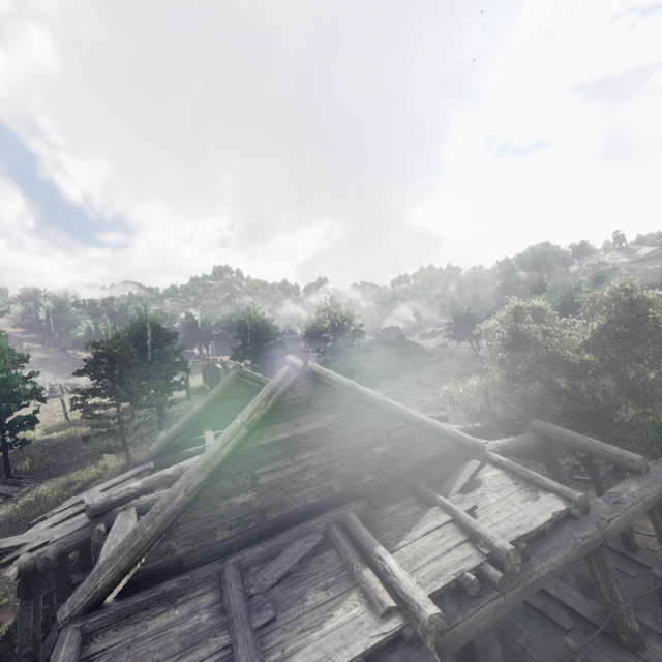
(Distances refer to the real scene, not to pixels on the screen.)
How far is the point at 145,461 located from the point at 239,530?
30.8ft

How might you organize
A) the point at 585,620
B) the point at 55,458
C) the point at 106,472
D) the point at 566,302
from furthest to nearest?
the point at 566,302 > the point at 55,458 > the point at 106,472 > the point at 585,620

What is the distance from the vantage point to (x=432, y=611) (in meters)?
4.43

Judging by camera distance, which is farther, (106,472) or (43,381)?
(43,381)

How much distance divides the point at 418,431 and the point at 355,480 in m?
1.85

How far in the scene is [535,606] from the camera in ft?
23.6

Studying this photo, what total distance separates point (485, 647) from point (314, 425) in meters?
5.30

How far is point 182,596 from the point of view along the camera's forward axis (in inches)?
206

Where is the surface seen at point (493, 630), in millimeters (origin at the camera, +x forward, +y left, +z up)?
(6621, -3259, -5990)

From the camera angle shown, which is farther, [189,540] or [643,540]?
[643,540]

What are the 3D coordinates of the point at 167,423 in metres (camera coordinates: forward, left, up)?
(34.06, 16.87, -9.53)

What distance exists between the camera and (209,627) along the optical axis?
184 inches

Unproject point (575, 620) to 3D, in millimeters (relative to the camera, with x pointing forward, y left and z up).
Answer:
(6805, -5029, -5943)

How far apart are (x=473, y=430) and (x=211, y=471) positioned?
8.77 metres

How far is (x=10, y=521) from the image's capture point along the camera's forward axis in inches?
703

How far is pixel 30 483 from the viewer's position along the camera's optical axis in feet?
72.4

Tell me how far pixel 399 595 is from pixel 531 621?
450 centimetres

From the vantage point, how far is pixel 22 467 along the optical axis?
24.3 metres

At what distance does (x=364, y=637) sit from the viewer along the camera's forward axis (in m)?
4.37

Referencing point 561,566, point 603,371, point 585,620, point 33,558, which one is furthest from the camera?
point 603,371

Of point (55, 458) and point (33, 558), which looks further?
point (55, 458)

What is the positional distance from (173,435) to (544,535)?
13.0m

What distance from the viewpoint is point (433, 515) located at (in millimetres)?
6344
